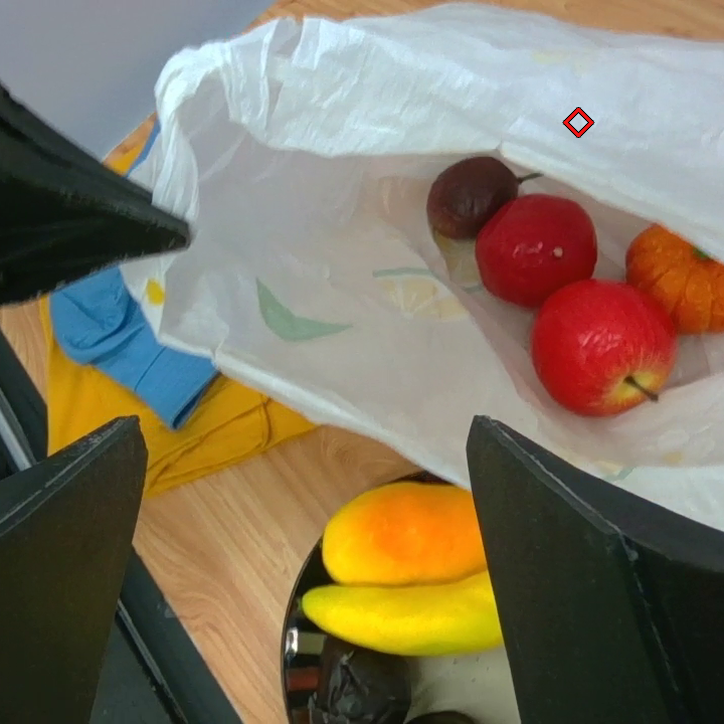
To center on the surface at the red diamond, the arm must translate right.
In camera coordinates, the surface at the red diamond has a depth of 9.5 inches.
